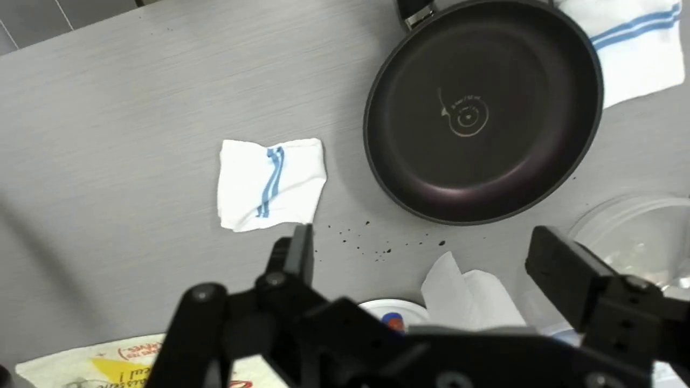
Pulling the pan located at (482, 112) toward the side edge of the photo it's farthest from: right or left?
Left.
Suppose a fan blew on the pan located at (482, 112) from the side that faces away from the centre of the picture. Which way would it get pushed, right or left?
Left.
